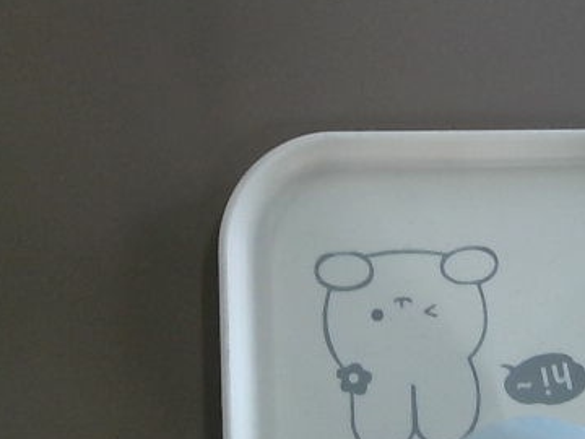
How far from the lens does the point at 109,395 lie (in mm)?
233

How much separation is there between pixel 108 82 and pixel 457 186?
11.5cm

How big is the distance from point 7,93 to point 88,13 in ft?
0.113

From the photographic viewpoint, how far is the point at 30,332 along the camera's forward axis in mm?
234

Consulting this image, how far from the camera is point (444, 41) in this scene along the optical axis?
25.0 centimetres

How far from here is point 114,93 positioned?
9.51 inches

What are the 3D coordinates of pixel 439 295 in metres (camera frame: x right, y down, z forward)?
(0.048, 0.025, 0.242)

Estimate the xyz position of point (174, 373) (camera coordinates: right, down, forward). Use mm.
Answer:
(-35, 47, 235)

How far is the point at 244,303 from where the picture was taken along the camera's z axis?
0.233 m

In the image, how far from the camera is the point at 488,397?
0.786 feet

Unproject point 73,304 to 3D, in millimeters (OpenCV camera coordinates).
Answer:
(-65, 25, 235)

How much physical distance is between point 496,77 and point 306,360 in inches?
4.46

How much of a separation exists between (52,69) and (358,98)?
0.095 metres

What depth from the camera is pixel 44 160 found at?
238 millimetres

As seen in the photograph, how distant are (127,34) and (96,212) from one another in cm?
5.6

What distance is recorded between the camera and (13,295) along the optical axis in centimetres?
23.4

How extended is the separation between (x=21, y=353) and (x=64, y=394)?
1.7 cm

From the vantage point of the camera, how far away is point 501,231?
24.5cm
